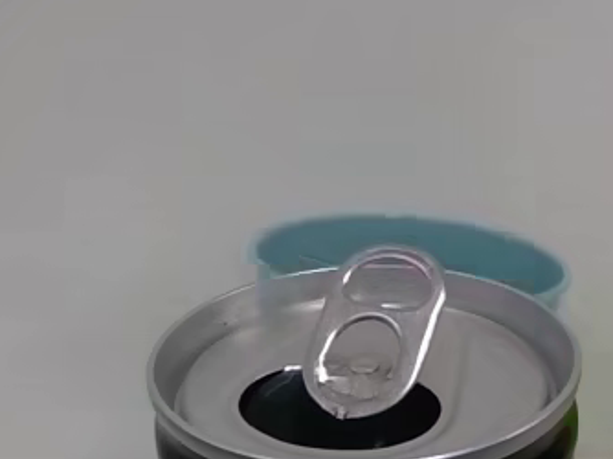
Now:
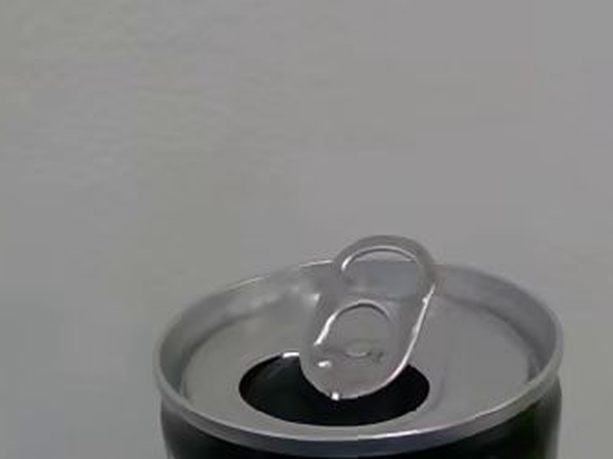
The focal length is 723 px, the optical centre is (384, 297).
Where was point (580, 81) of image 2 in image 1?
out of view
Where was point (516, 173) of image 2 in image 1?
out of view
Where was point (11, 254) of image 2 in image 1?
[259, 4]
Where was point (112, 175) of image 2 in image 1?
out of view
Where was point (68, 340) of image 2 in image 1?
[277, 51]
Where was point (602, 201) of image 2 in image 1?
[523, 1]
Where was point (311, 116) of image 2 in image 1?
out of view
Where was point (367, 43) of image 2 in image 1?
out of view
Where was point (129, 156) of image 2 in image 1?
out of view
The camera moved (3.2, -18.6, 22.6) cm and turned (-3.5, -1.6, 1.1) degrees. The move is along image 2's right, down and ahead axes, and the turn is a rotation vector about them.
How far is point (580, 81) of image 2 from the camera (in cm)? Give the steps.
Match in image 1: out of view, so can't triangulate
Depth ≈ 19.3 cm
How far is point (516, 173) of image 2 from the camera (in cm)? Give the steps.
Match in image 1: out of view, so can't triangulate
Depth ≈ 20.0 cm
